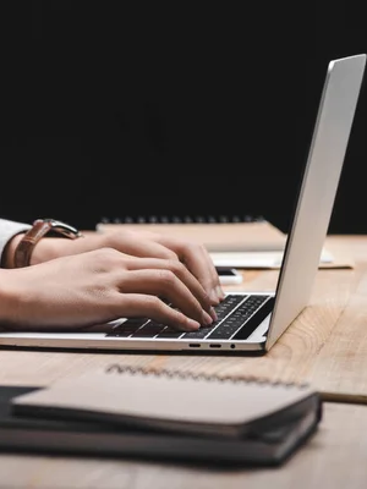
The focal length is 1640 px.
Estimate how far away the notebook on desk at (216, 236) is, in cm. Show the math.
Edges: (97, 225), (352, 267)
Actual size ≈ 32.1 cm
Apparent size = √((352 − 97)² + (267 − 225)²) = 258 px
Depth = focal length × actual size ÷ apparent size = 1640 × 32.1 ÷ 258 = 204.0 cm
